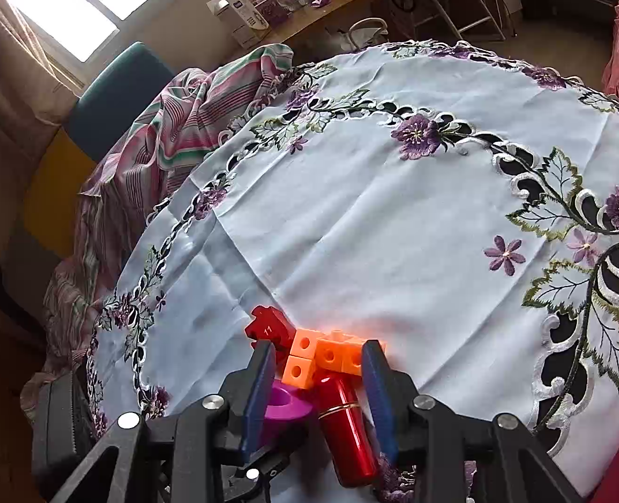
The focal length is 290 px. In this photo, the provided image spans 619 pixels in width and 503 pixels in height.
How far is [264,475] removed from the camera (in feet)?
0.407

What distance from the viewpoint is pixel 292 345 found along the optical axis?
0.200 m

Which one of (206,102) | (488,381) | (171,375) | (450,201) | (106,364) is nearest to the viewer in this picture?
(488,381)

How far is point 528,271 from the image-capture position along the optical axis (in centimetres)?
14.2

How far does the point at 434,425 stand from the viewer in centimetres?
6.1

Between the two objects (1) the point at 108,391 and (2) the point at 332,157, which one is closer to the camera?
(2) the point at 332,157

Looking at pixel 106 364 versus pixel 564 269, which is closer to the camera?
pixel 564 269

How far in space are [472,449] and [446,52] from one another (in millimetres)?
426

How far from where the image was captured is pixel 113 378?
0.333 m

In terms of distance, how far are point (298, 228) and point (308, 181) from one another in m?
0.058

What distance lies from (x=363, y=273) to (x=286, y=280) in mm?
70

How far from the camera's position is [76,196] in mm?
713

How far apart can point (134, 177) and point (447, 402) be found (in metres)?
0.586

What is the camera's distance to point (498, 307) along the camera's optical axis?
0.473ft

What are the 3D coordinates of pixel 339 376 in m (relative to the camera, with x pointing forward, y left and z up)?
(0.162, -0.018, -0.076)

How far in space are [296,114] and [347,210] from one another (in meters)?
0.217

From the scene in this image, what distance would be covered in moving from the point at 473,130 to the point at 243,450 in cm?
27.7

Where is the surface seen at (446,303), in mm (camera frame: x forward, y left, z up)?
(165, -86, -32)

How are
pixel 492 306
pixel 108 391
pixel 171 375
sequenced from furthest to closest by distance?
pixel 108 391 → pixel 171 375 → pixel 492 306

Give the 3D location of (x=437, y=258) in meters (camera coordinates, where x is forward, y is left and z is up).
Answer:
(0.183, -0.087, -0.004)

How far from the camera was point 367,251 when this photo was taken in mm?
216

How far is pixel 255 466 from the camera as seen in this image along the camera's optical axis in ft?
0.429

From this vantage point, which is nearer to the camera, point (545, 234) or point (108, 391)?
point (545, 234)
